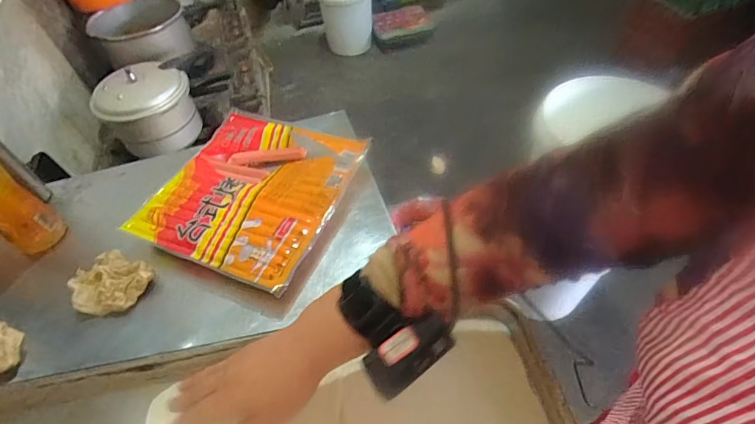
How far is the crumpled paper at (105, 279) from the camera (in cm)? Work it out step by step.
Edges: (67, 281), (152, 281)
Actual size ≈ 11.7 cm
Size in the image = 152 − 67 = 85 px
Focal length ≈ 410 px
Depth = focal length × actual size / size in the image = 410 × 11.7 / 85 = 56.4 cm
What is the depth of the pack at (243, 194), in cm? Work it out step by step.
Edges: (120, 228), (368, 141)
Actual size ≈ 40.7 cm
Size in the image = √((368 − 120)² + (228 − 141)²) = 263 px
Depth = focal length × actual size / size in the image = 410 × 40.7 / 263 = 63.4 cm
